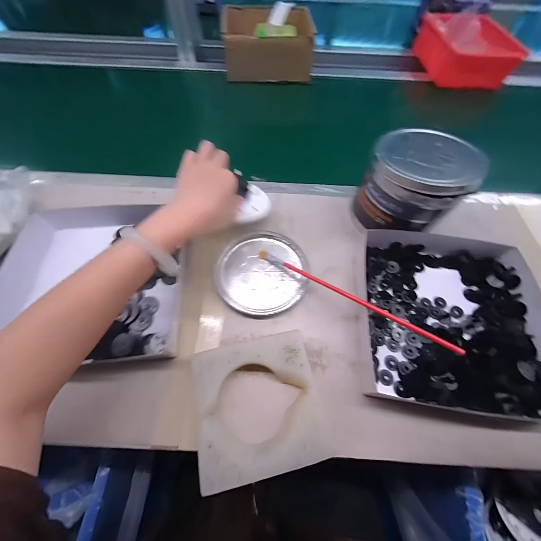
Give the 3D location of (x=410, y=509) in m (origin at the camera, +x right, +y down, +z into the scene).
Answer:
(0.229, 0.391, 0.390)

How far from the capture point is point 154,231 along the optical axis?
0.706 ft

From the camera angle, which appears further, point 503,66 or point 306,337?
point 503,66

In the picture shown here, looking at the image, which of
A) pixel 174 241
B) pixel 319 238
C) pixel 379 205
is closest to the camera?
pixel 174 241

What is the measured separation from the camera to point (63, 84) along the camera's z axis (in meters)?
1.252

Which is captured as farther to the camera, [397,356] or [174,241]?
[397,356]

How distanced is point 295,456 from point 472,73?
856 mm

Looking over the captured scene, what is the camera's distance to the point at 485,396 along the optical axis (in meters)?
0.258

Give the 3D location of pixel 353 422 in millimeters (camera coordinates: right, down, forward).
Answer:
(87, 161, 251)

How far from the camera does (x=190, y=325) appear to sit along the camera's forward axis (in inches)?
11.67

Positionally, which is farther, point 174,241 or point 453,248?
point 453,248

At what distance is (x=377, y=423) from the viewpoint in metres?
0.256

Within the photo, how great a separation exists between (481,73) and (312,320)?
733mm

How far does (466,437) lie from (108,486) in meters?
0.482

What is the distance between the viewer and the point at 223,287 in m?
0.322

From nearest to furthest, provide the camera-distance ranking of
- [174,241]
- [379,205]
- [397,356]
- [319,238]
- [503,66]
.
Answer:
[174,241]
[397,356]
[379,205]
[319,238]
[503,66]

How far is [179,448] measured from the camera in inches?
9.47

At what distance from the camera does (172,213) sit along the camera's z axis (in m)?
0.224

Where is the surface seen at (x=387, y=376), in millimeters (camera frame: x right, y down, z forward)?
(136, 123, 278)

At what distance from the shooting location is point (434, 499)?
36.9 centimetres

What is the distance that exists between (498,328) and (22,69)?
6.492 ft

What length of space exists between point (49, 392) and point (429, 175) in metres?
0.418

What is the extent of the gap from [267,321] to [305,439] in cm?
12.9
